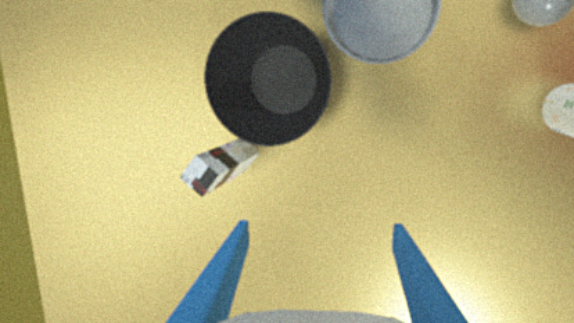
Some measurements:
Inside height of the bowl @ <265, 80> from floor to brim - 65 mm
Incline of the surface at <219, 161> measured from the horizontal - 90 degrees
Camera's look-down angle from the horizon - 69 degrees
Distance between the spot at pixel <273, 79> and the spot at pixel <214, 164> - 139 mm
